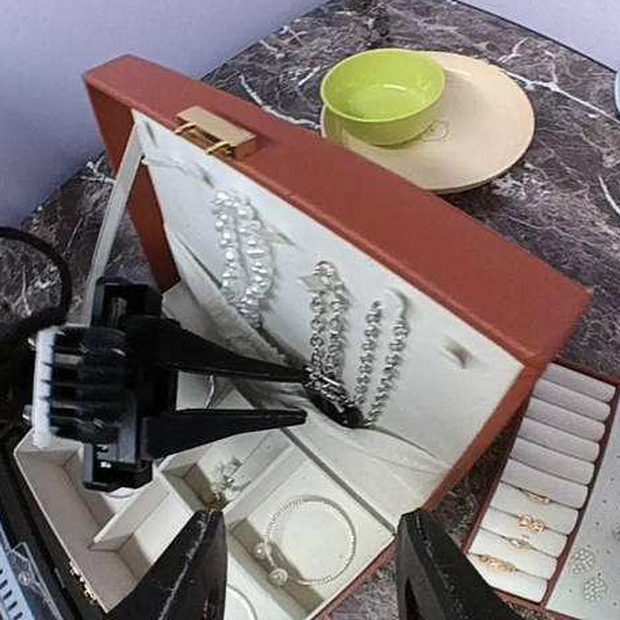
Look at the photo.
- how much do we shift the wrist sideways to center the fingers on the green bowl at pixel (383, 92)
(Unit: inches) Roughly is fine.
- Right 3 inches
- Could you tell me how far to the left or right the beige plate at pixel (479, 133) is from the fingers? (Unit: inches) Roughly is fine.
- Right 6 inches
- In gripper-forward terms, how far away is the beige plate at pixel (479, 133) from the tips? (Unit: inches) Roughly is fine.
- 14 inches
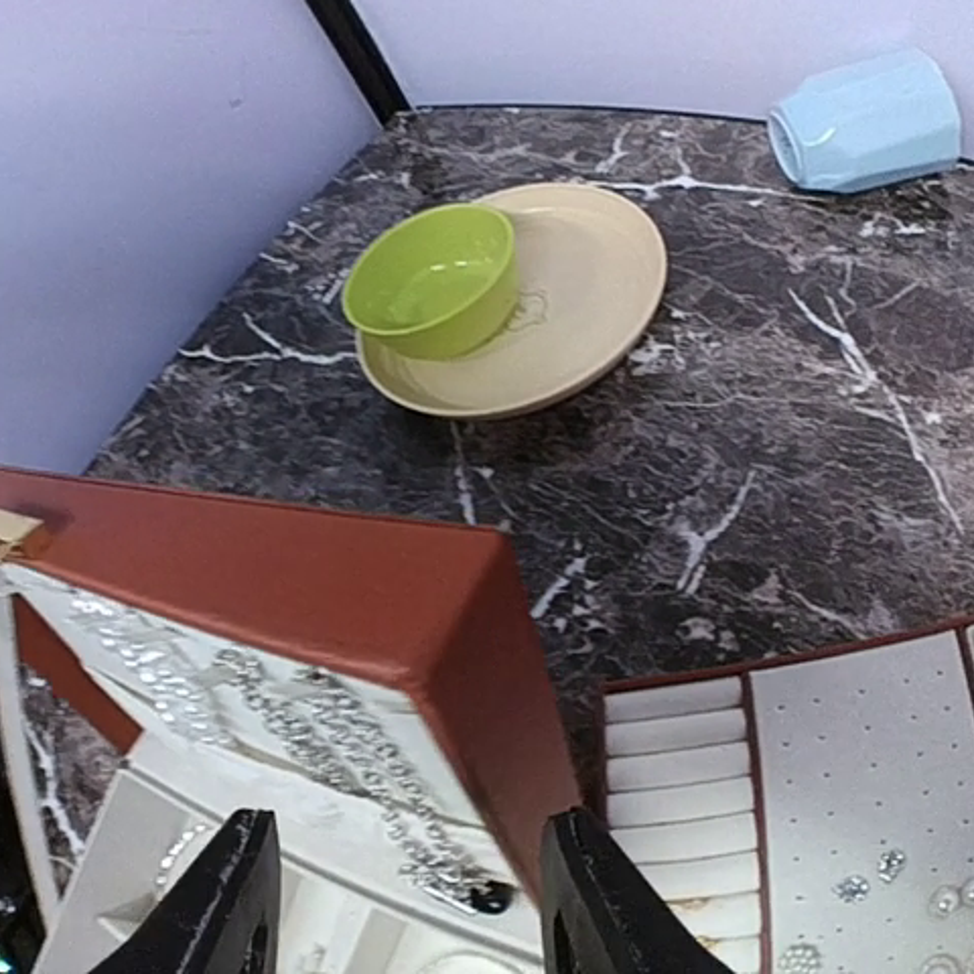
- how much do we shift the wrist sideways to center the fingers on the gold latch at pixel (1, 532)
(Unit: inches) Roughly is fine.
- Left 4 inches
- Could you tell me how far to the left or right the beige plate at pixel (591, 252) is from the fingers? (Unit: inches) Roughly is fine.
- Right 4 inches
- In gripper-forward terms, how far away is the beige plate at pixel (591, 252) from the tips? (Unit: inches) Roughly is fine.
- 15 inches
